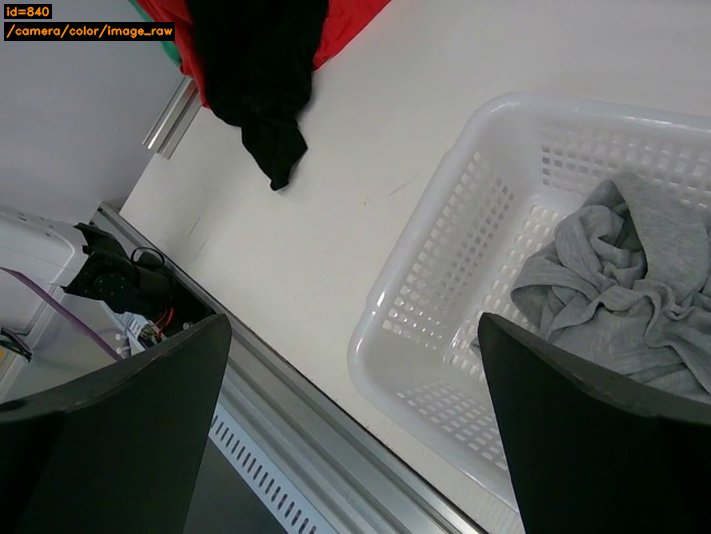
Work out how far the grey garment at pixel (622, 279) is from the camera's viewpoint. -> 28.7 cm from the camera.
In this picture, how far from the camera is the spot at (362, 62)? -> Looks like 58.0 cm.
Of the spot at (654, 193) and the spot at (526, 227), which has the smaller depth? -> The spot at (654, 193), I think.
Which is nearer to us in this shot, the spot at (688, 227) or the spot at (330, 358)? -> I'd say the spot at (688, 227).
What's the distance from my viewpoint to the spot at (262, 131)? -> Roughly 60.3 cm.
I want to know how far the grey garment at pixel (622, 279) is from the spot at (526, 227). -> About 12.7 cm.
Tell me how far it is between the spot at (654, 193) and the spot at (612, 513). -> I'd say 29.2 cm.
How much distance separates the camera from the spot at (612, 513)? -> The depth is 7.4 cm.
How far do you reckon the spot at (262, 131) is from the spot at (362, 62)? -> roughly 16.5 cm
